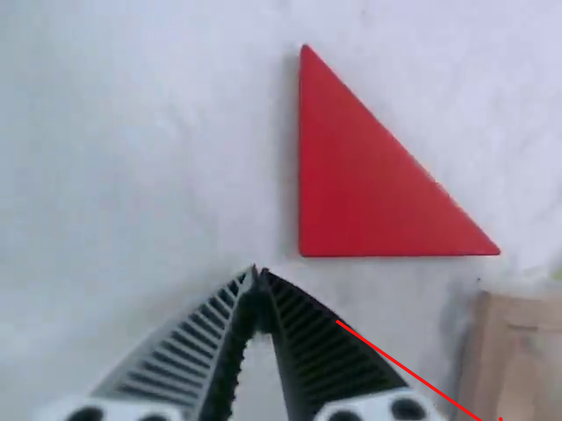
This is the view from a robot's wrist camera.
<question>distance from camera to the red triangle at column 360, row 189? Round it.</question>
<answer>Around 13 centimeters.</answer>
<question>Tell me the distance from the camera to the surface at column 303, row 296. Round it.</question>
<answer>Around 11 centimeters.</answer>
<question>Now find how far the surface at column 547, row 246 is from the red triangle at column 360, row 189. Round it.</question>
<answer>Around 7 centimeters.</answer>
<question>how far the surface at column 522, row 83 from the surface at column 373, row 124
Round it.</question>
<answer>Around 6 centimeters.</answer>
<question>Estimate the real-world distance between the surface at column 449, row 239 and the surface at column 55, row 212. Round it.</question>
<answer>Around 13 centimeters.</answer>
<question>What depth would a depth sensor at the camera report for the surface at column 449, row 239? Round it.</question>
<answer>Around 13 centimeters.</answer>
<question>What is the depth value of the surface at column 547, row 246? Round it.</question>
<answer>Around 14 centimeters.</answer>
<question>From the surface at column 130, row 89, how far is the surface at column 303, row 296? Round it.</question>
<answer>Around 8 centimeters.</answer>
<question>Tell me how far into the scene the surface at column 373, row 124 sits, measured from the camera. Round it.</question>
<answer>Around 13 centimeters.</answer>
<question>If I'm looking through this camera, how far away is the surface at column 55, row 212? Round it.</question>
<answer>Around 13 centimeters.</answer>
